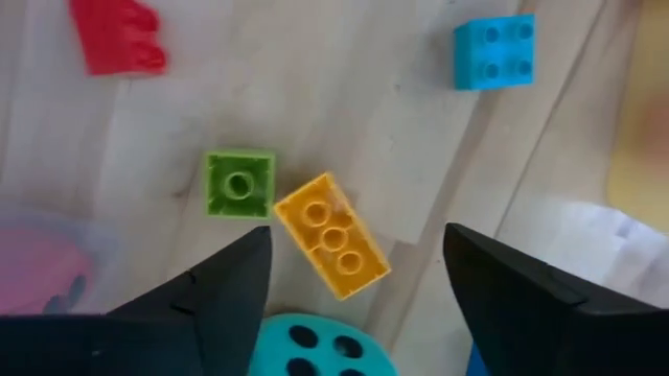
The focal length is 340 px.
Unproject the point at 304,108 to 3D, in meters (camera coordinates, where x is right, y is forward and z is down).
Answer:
(-0.014, 0.174, -0.040)

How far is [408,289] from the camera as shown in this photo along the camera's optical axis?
0.21 meters

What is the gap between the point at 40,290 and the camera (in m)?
0.15

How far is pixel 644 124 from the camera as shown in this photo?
19.5 cm

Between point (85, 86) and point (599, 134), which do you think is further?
point (599, 134)

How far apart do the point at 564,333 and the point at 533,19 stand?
0.493ft

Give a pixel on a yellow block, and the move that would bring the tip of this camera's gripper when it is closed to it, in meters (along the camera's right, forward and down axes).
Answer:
(333, 249), offset (-0.010, 0.060, 0.012)

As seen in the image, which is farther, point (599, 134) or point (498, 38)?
point (599, 134)

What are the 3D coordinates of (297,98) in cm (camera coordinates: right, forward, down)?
(-1.8, 17.2, -4.5)

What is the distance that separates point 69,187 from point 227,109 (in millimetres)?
89

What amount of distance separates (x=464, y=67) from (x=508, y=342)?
132 millimetres

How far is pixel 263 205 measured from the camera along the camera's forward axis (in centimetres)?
16.2

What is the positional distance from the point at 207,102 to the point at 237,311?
12.2 centimetres

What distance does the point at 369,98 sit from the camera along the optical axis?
17.6cm

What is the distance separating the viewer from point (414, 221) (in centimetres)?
19.6

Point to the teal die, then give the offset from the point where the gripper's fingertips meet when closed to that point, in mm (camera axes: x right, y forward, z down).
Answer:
(313,350), offset (-20, 59, 63)

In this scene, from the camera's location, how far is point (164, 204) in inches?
6.99

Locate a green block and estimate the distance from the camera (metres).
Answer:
[239,183], 0.160 metres

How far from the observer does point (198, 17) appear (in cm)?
15.8

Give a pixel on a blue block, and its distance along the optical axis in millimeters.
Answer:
(492, 51), 157 millimeters

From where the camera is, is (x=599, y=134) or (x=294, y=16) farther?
(x=599, y=134)
